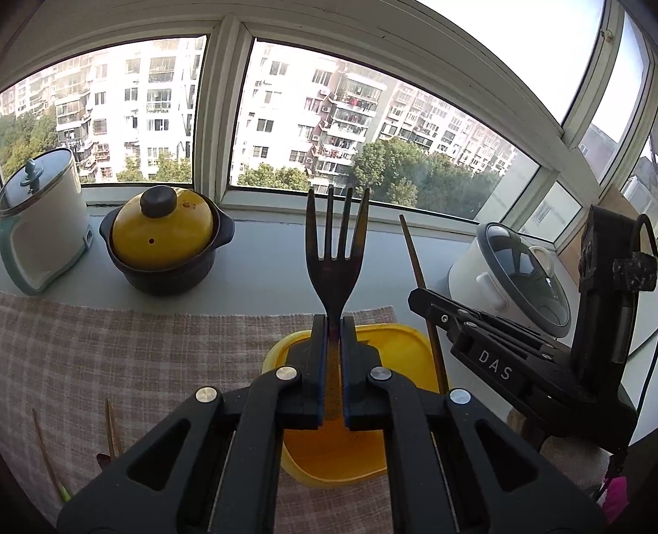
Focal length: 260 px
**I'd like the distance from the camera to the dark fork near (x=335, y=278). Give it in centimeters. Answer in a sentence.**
From the lens, the dark fork near (x=335, y=278) is about 12.6 cm away.

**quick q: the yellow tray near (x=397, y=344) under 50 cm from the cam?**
yes

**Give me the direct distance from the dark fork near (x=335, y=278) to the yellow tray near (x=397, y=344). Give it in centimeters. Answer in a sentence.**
The dark fork near (x=335, y=278) and the yellow tray near (x=397, y=344) sit about 13.0 cm from each other.

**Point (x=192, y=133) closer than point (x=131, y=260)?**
no

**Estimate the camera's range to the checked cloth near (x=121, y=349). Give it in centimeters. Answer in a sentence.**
The camera is separated from the checked cloth near (x=121, y=349) by 22.5 cm.

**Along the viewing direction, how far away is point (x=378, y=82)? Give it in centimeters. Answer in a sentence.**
Point (x=378, y=82) has a depth from the camera of 34.8 cm.

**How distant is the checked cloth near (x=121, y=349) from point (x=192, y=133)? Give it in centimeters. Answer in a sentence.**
The segment joining point (x=192, y=133) and the checked cloth near (x=121, y=349) has a length of 35.1 cm.

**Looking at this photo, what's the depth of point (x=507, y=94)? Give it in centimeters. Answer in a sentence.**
Point (x=507, y=94) sits 31.6 cm from the camera.

